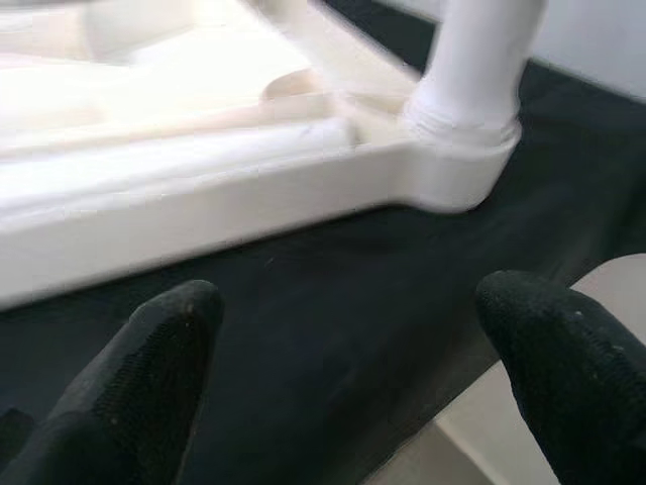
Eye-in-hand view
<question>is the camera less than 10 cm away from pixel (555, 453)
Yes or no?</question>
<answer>yes</answer>
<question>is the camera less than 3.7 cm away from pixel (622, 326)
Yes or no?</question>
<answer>no</answer>
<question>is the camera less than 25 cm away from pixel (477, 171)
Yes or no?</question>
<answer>yes</answer>
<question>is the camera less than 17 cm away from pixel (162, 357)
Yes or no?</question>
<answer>yes</answer>
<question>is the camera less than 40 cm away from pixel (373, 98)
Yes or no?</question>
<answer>yes</answer>
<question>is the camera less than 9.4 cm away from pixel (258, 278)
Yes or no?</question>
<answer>no</answer>
